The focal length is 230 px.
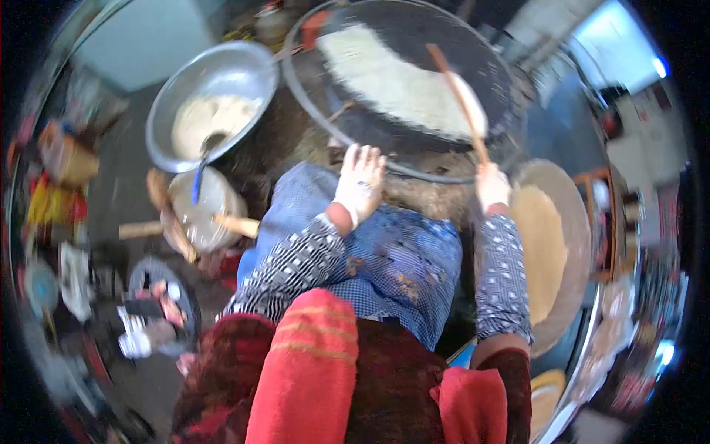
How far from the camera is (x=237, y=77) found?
0.703 meters

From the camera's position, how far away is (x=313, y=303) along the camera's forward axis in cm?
25.4

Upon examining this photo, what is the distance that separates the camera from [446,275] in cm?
53.1

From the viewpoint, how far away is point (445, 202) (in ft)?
3.340

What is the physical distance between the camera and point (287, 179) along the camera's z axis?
1.729 feet

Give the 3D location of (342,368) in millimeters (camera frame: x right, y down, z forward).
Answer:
(-5, 131, 170)

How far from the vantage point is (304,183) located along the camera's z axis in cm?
50.8

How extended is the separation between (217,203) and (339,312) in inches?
21.31

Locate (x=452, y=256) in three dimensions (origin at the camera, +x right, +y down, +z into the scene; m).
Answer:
(0.291, 0.101, 0.581)

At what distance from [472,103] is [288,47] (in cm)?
53.1

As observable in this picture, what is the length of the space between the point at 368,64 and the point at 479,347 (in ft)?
2.093

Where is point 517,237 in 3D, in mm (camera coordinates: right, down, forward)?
(320, 33, 341)

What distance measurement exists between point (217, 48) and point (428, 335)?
1.244m

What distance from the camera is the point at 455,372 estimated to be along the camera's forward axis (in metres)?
0.180

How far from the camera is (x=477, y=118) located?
1.460 feet

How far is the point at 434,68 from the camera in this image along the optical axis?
48.5 centimetres

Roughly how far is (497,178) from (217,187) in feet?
2.388

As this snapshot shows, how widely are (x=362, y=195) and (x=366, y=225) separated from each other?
12.9 cm
